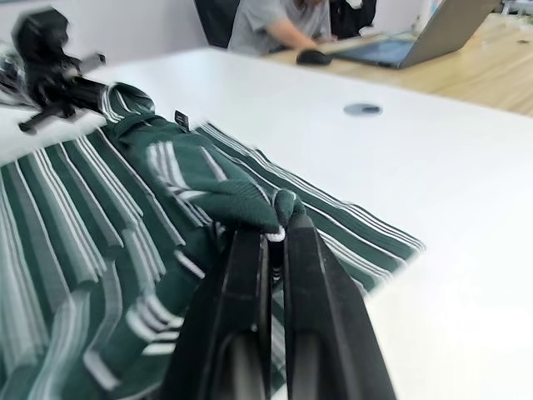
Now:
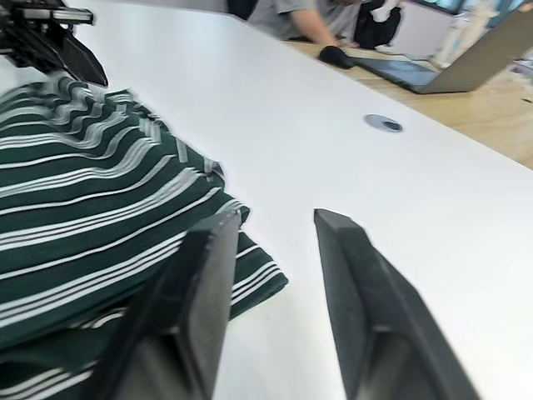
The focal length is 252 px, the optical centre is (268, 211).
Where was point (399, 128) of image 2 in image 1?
[378, 110]
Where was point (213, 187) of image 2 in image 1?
moved
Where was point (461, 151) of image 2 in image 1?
[443, 115]
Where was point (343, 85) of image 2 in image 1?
[321, 83]
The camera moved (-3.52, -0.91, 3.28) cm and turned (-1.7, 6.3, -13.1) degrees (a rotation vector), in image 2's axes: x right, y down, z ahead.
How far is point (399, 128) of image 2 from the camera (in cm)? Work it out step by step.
Same point in image 1: (378, 110)
Lens distortion: small
Without the rotation = (378, 110) rotated by (1.7, -6.3, 13.1) degrees = (367, 130)
Parallax in x = 367 - 399 = -32 px
Pixels from centre = 367 - 268 = 99 px
Depth = (focal length × move right - pixels from centre × move ahead) / parallax = (252 × (-3.52) - 99 × 3.28) / (-32) = (-887.04 - 324.72) / (-32) = -1211.76 / (-32) = 37.9 cm
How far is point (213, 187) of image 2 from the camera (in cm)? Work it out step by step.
Same point in image 1: it moved, so can't triangulate
Depth ≈ 19.4 cm
